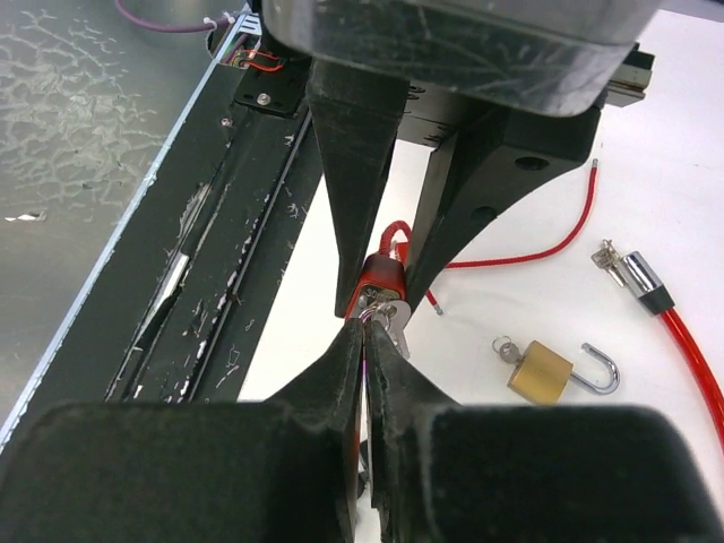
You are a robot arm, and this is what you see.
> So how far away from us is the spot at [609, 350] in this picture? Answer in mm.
404
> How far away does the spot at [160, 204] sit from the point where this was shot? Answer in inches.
17.3
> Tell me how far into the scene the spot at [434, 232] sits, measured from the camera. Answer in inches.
5.6
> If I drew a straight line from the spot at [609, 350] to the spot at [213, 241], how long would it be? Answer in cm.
38.6
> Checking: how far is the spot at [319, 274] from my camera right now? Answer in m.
0.422
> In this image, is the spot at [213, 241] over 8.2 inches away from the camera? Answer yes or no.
Yes
